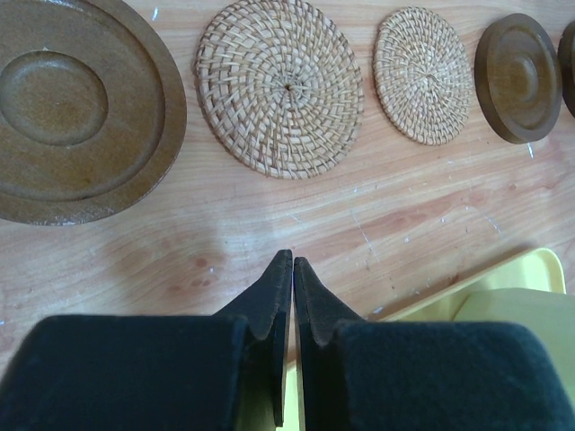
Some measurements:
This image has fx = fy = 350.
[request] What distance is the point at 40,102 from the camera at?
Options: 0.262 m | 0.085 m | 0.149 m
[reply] 0.149 m
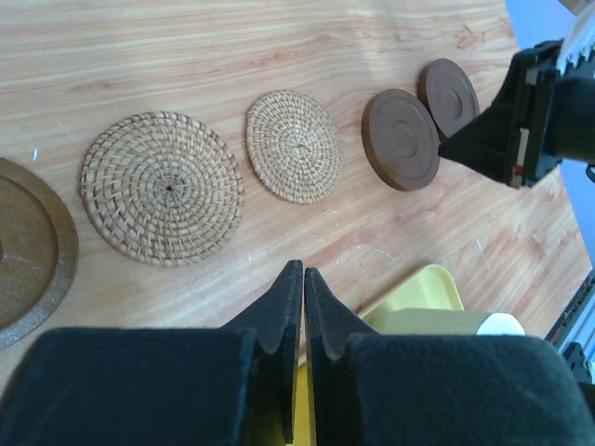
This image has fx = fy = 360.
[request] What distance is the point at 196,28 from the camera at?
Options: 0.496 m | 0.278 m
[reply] 0.278 m
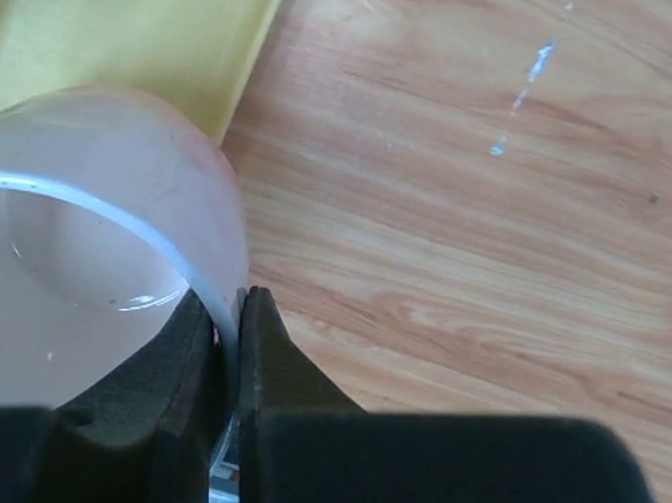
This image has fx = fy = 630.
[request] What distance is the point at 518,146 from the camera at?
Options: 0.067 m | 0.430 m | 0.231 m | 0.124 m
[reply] 0.231 m
